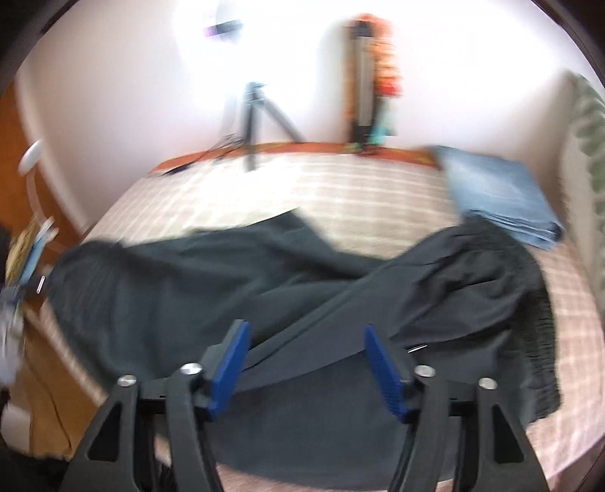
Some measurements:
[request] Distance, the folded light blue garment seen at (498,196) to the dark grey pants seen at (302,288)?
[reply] 36.9 centimeters
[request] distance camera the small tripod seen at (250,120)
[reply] 40.3 centimeters
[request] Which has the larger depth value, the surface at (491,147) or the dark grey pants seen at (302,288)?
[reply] the surface at (491,147)
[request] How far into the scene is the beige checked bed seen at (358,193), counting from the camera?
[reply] 36.4 centimeters
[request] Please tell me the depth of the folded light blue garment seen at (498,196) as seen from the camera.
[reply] 29.2 centimeters
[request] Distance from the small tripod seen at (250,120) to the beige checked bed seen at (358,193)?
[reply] 26.8 centimeters
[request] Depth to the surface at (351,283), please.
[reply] 22.3 centimeters
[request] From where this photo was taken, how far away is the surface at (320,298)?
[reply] 22.9 centimeters
